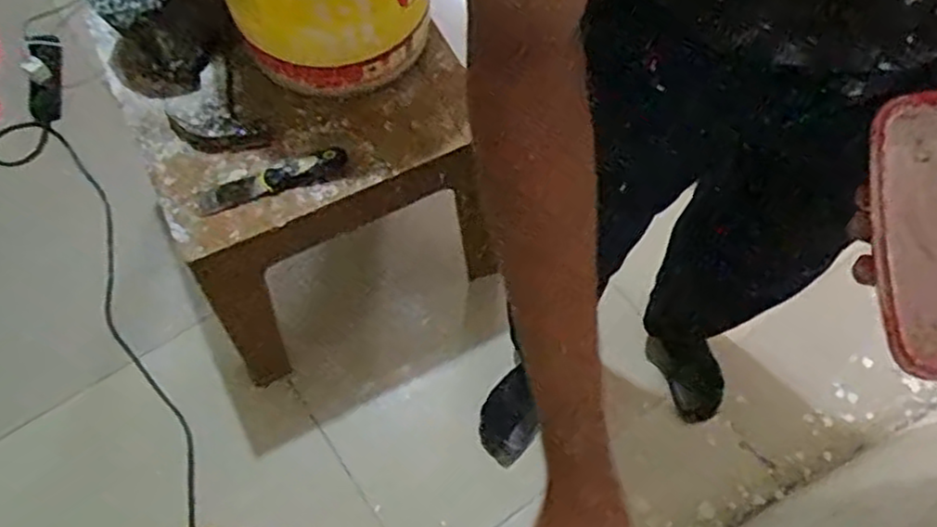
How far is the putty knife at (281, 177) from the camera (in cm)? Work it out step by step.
Edges: (197, 206), (347, 158)
Actual span across the view: about 20.5 cm
Span in pixels = sqrt((347 - 197)^2 + (206 - 158)^2) = 157 px
Focal length: about 720 px
Depth = focal length * actual span / span in pixels = 720 * 20.5 / 157 = 94.0 cm
